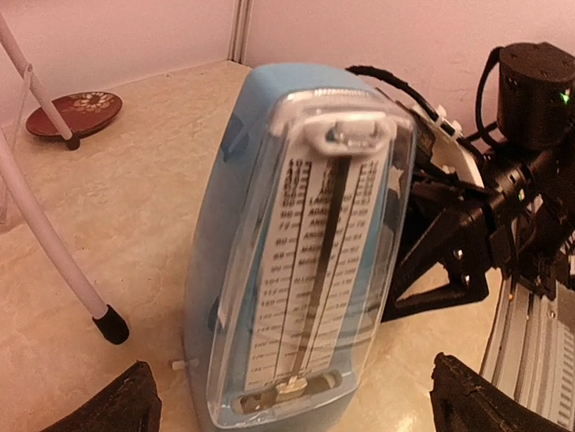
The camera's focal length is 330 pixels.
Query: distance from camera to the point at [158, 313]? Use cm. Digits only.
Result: 23.1
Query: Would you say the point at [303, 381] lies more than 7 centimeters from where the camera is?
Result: yes
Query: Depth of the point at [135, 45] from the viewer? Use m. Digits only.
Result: 0.554
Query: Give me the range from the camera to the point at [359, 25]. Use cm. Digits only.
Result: 59.1
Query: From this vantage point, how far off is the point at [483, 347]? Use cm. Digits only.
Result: 25.1
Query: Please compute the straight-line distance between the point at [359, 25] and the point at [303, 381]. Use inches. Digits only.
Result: 26.3
